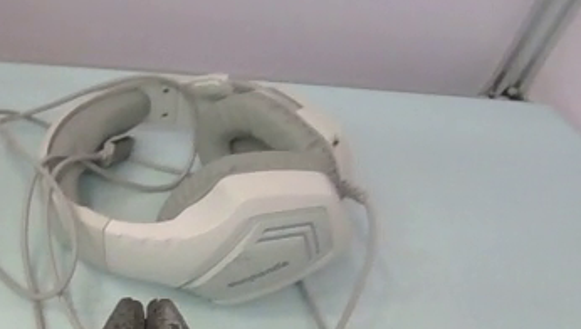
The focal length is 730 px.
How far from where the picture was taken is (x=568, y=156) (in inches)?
31.12

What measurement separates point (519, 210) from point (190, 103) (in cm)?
31.4

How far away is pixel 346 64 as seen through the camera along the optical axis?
2.746 ft

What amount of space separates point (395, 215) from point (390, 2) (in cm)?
28.8

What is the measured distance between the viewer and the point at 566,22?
87.4 centimetres

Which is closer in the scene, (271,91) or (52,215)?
(52,215)

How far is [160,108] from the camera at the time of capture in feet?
1.796

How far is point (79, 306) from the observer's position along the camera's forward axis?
0.418 metres

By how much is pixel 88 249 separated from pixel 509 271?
13.39 inches

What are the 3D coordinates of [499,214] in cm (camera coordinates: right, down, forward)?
(17.2, 4.4, 65.9)

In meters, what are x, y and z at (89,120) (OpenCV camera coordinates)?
(-0.142, -0.032, 0.499)

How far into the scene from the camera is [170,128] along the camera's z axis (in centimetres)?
59.4

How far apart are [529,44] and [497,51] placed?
3.3 centimetres

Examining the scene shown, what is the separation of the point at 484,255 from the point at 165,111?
27.5cm

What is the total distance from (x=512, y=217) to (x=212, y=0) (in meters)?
0.341

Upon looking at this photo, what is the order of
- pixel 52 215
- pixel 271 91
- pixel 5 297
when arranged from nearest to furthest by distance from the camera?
pixel 5 297, pixel 52 215, pixel 271 91

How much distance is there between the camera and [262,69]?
2.622ft

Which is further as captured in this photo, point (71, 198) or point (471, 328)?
point (471, 328)

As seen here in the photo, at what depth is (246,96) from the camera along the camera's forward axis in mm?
497

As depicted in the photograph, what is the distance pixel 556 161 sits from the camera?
2.540 ft

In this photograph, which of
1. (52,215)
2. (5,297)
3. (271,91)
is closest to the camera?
(5,297)

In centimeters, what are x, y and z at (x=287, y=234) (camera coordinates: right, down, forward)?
(-0.3, 4.0, 42.1)
